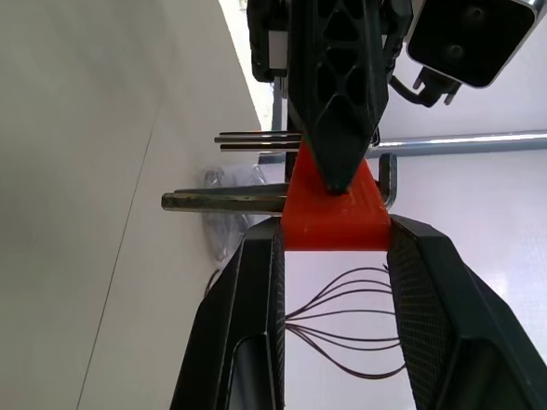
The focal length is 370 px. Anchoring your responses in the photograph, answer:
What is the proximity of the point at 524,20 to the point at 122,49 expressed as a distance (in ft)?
1.07

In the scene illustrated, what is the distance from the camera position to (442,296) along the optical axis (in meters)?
0.06

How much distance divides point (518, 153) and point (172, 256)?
2.842 ft

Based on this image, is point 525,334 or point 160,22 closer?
point 525,334

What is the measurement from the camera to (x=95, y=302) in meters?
0.28

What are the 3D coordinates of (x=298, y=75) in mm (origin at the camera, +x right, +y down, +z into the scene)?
(7, -35, 99)

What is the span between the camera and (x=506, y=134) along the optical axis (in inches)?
34.93

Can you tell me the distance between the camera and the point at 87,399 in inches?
10.52

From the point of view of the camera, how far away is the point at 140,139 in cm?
36.8

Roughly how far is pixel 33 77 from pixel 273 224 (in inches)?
9.12

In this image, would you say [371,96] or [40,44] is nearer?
[371,96]

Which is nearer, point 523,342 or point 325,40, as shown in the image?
point 523,342

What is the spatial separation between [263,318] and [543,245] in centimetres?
88.3

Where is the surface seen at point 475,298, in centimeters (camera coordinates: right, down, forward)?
(3.5, 1.6, 6.3)

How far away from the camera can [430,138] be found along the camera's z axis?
91.9cm

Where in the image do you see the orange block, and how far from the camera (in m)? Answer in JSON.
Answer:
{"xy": [338, 211], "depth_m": 0.095}

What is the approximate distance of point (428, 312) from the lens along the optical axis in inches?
2.64

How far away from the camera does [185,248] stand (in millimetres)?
457
